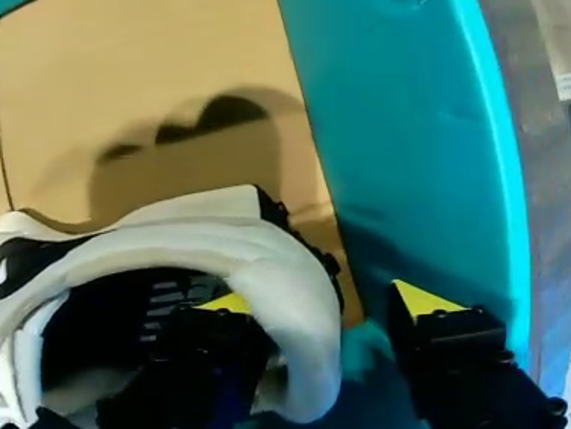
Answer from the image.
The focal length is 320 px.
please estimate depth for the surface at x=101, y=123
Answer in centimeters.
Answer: About 16 cm.
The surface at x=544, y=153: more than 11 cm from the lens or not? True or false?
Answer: True.
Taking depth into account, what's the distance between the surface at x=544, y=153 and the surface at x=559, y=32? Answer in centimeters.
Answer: About 208 cm.
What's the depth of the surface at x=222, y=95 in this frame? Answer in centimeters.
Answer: About 17 cm.
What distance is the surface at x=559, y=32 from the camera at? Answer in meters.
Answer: About 1.22 m.
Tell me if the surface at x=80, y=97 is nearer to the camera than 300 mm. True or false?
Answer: True.
